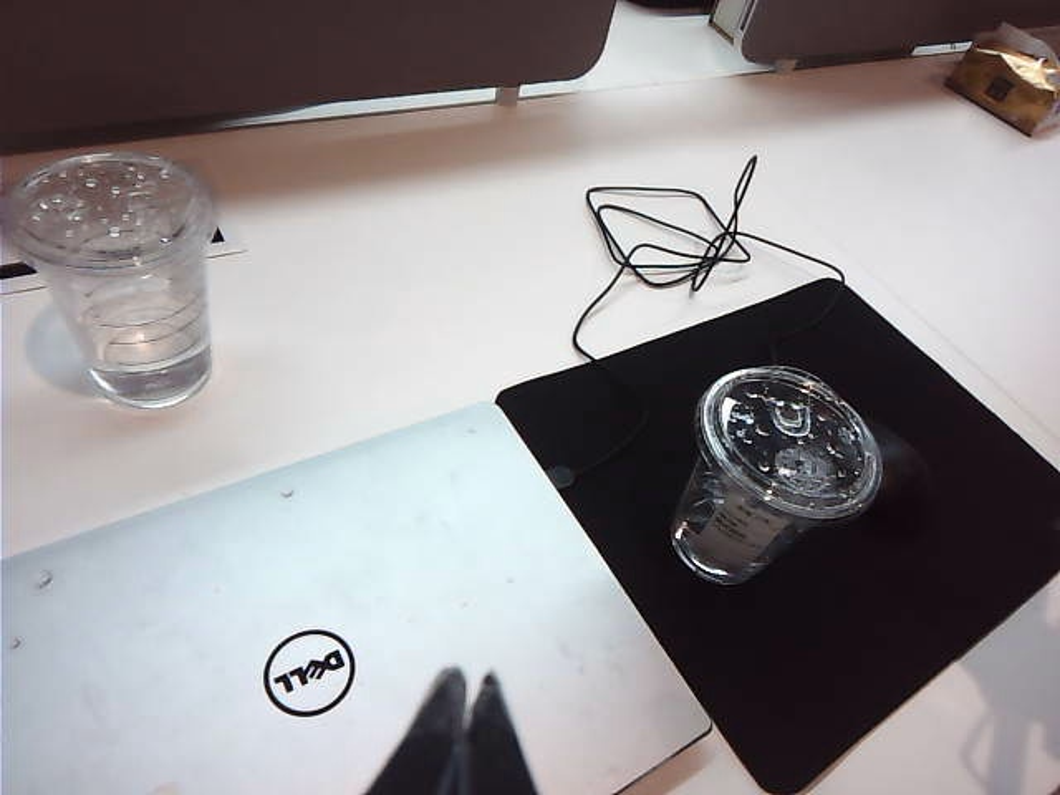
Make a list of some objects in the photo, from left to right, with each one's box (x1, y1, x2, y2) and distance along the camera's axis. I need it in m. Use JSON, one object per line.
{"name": "silver Dell laptop", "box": [2, 404, 711, 795], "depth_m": 0.363}
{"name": "clear plastic cup", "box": [5, 152, 215, 407], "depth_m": 0.367}
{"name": "black mouse pad", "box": [497, 280, 1060, 793], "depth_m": 0.420}
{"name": "clear plastic cup", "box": [671, 366, 881, 585], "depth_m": 0.374}
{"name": "gold foil package", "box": [947, 23, 1060, 136], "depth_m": 0.963}

